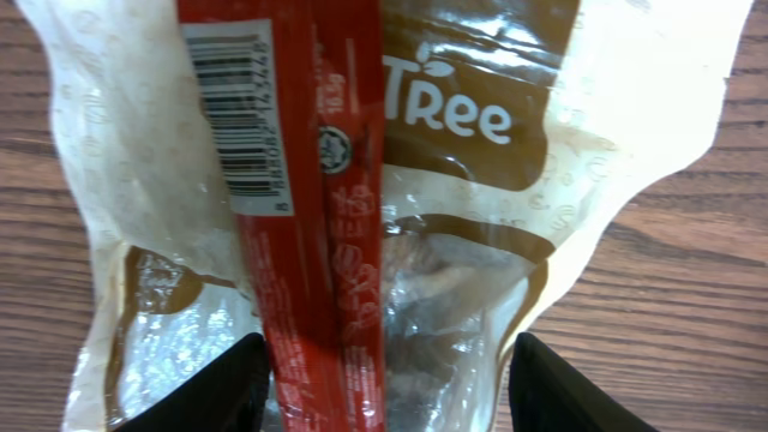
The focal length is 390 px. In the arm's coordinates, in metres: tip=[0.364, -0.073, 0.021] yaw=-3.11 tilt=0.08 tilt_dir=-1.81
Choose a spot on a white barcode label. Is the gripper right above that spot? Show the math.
White barcode label: pixel (231, 46)
Where the gripper would land: (381, 354)
Error right in the picture ≈ -0.027 m
Error up in the picture ≈ 0.069 m
Picture right, in the arm's axes = (cos(yaw), sin(yaw)) = (cos(-3.11), sin(-3.11)) = (-1.000, -0.032)
Picture up, in the arm's axes = (-sin(yaw), cos(yaw)) = (0.032, -1.000)
Move = error right × picture right + error up × picture up = -0.027 × (-1.000, -0.032) + 0.069 × (0.032, -1.000) = (0.029, -0.068) m
Target = tip + move = (0.364, -0.073) + (0.029, -0.068) = (0.393, -0.141) m
Distance to move = √(0.029² + (-0.068)²) = 0.074 m
Lined up (within 0.02 m)? 0.074 ≥ 0.02, so no
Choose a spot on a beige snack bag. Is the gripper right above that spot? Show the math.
Beige snack bag: pixel (556, 95)
Where the gripper would land: (381, 354)
Error right in the picture ≈ 0.043 m
Error up in the picture ≈ 0.060 m
Picture right, in the arm's axes = (cos(yaw), sin(yaw)) = (cos(-3.11), sin(-3.11)) = (-1.000, -0.032)
Picture up, in the arm's axes = (-sin(yaw), cos(yaw)) = (0.032, -1.000)
Move = error right × picture right + error up × picture up = 0.043 × (-1.000, -0.032) + 0.060 × (0.032, -1.000) = (-0.041, -0.061) m
Target = tip + move = (0.364, -0.073) + (-0.041, -0.061) = (0.323, -0.134) m
Distance to move = √((-0.041)² + (-0.061)²) = 0.073 m
Lined up (within 0.02 m)? 0.073 ≥ 0.02, so no
